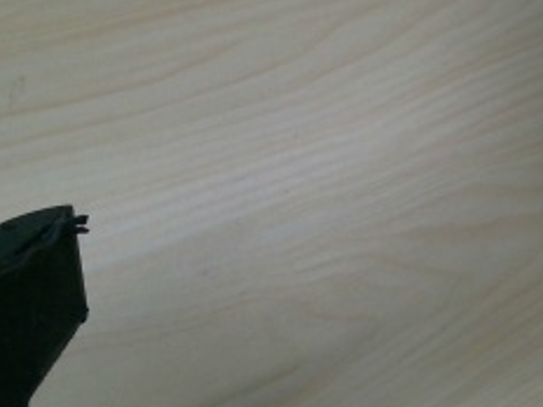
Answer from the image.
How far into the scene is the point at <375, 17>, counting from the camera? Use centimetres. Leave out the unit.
25.5
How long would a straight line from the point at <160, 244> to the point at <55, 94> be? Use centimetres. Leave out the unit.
8.4
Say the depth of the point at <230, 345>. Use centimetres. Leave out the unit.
17.3
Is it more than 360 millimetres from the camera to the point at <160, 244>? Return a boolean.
false
